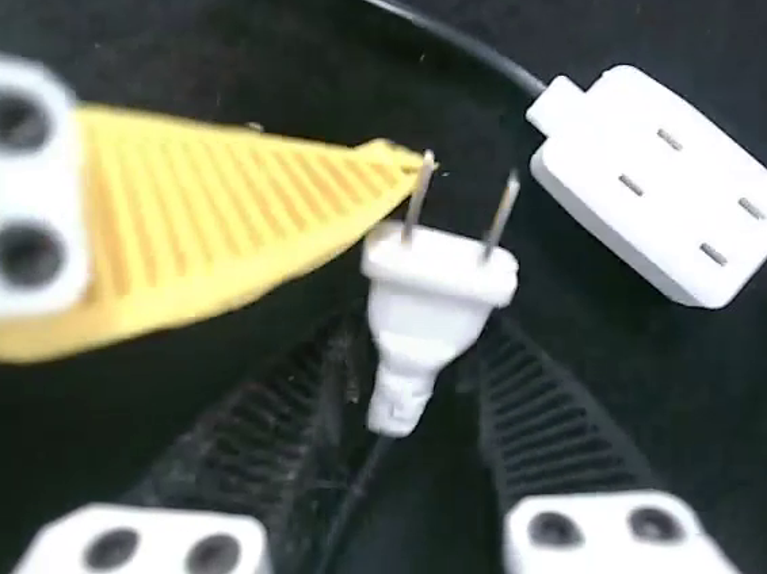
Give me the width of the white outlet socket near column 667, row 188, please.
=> 0.032 m
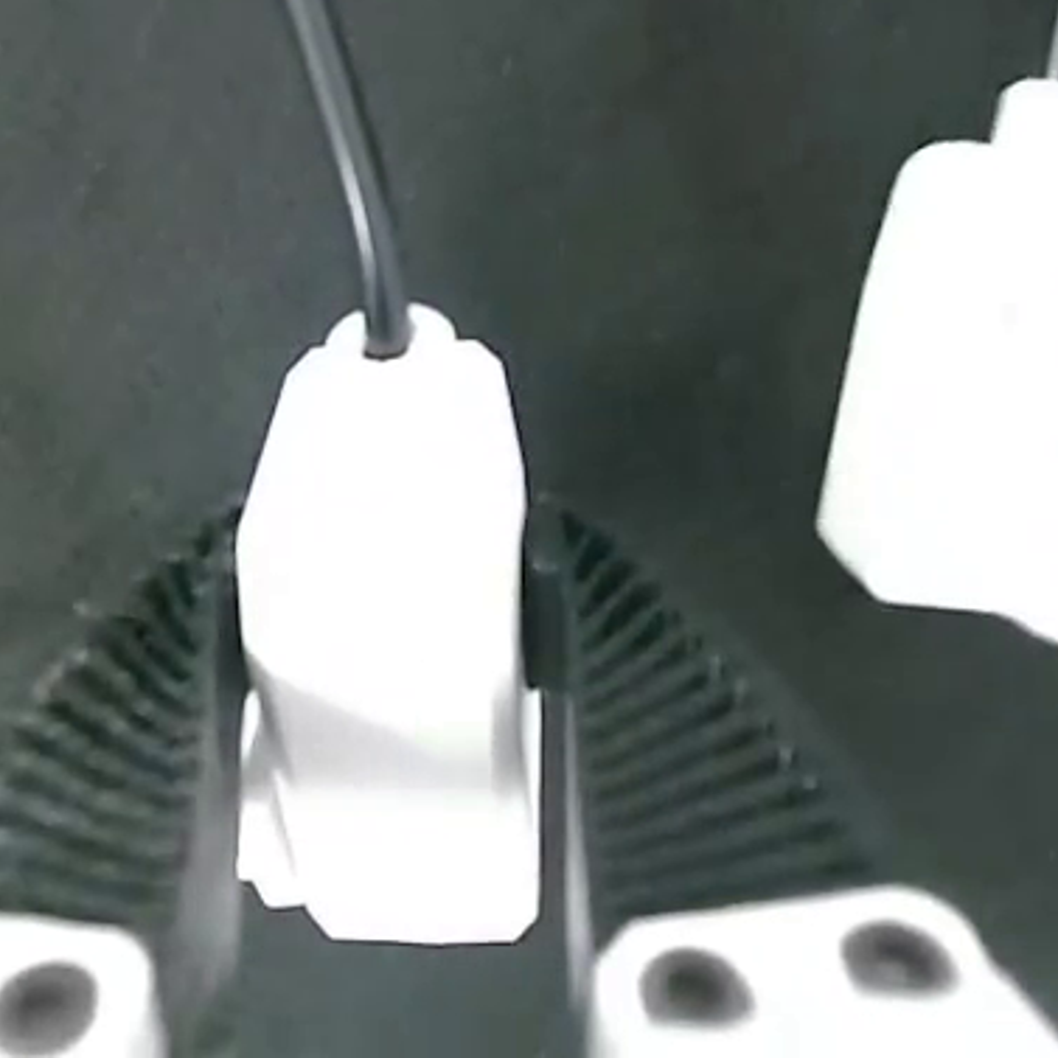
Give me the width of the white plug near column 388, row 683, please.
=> 0.024 m
